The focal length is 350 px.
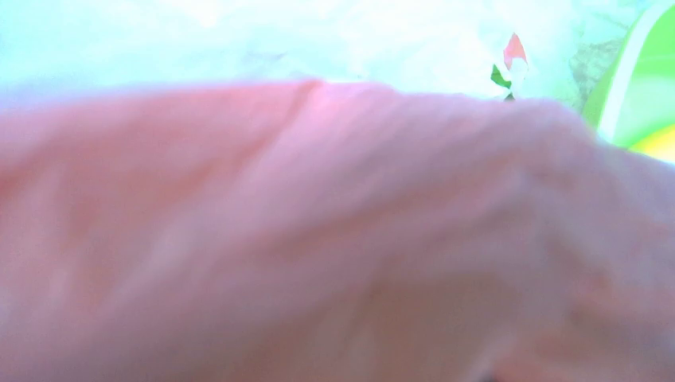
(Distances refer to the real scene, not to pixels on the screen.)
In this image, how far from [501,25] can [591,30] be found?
71mm

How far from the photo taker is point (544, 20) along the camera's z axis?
278 millimetres

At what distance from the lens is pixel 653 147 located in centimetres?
25.1

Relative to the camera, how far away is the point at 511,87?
0.272m

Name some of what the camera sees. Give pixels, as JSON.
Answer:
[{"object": "blurred bag", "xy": [317, 239]}]

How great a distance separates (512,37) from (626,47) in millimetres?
101

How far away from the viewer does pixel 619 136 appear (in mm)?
258

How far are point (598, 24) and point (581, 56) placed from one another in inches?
1.22

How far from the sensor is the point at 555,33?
0.276 meters

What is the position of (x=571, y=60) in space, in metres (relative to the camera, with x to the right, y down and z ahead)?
(0.181, -0.108, 0.272)

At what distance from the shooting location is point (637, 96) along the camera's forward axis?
0.260m

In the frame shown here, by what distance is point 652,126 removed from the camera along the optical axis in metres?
0.257

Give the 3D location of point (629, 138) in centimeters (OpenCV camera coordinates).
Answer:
(21.5, -4.3, 25.7)

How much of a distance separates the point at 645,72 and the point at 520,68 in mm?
86

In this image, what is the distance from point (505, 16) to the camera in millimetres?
280
